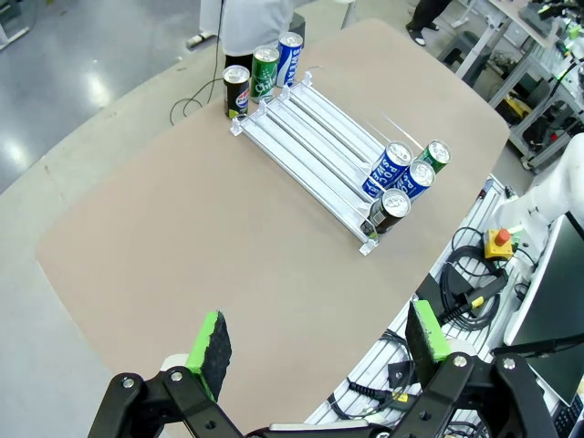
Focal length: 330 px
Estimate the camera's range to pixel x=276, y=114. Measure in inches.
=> 27.8 in, roughly.
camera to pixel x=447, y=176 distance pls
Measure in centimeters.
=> That's 73.2 cm.
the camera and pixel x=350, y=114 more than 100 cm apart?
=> no
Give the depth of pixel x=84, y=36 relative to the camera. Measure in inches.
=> Depth: 73.3 in.
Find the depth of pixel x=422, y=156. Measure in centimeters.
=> Its depth is about 59.4 cm.
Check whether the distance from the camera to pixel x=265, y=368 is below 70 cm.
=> yes
